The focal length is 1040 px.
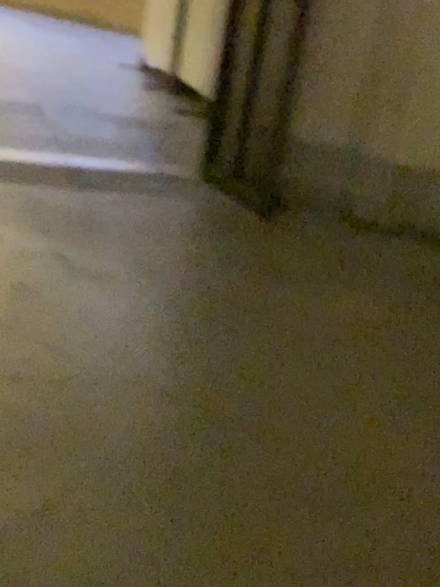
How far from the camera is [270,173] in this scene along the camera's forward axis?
4974 mm

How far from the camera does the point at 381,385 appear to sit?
3.20 m

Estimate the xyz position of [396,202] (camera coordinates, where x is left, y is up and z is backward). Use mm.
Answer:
(-833, 434, -4942)

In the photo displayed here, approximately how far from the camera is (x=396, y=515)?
2.47 m

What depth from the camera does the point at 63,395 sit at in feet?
9.06

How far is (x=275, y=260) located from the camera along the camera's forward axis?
168 inches

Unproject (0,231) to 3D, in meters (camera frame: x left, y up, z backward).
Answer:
(0.87, 0.25, -4.05)

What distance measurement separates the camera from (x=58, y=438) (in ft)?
8.32

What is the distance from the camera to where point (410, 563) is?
7.50 feet

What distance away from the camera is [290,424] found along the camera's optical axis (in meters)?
2.84

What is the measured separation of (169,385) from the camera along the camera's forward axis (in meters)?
2.95
